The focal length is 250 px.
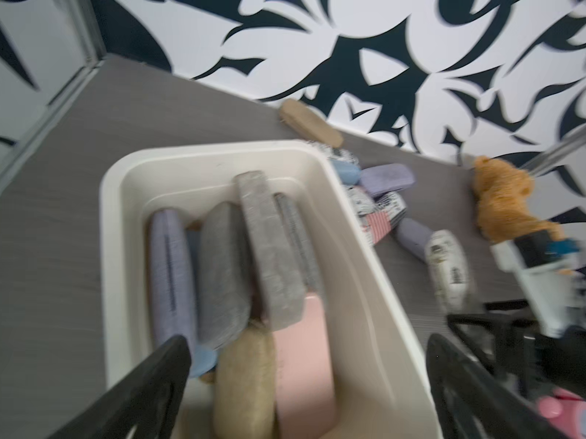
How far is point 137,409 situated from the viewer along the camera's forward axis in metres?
0.073

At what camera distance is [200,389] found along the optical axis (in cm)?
30.2

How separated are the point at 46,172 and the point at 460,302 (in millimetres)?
603

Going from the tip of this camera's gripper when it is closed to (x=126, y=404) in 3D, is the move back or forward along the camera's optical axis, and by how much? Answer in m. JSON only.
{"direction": "back", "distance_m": 0.029}

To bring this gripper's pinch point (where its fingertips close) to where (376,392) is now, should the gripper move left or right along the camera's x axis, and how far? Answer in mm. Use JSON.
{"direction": "right", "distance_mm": 86}

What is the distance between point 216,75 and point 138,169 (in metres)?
0.424

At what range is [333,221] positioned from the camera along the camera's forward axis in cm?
29.0

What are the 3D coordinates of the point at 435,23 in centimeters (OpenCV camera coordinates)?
(28.4, -36.5, 46.7)

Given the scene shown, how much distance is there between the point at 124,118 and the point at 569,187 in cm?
108.1

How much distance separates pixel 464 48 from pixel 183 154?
0.605m

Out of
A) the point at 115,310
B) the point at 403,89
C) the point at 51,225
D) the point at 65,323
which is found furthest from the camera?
the point at 403,89

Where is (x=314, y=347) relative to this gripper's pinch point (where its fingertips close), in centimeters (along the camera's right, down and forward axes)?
(2.1, 8.5, 17.9)

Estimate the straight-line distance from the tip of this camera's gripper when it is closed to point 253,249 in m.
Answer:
0.137

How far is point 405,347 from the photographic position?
22.7cm

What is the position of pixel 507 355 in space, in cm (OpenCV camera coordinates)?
(21.9, 12.9, 24.6)

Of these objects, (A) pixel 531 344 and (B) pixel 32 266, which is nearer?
(A) pixel 531 344

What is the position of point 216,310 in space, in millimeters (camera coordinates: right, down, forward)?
(-69, 77, 228)

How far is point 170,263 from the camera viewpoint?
0.229 metres

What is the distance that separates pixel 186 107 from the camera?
50.5 cm

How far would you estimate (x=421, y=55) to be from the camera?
51.3 centimetres

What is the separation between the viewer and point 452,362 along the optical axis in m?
0.078

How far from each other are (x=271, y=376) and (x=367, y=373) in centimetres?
10.9

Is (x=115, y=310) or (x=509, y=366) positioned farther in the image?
(x=509, y=366)

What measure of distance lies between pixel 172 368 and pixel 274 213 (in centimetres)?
17.6

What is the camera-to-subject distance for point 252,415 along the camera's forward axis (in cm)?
23.4

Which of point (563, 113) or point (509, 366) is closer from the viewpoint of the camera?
point (509, 366)

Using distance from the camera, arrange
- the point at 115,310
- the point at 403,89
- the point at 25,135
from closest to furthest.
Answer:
the point at 115,310 < the point at 25,135 < the point at 403,89
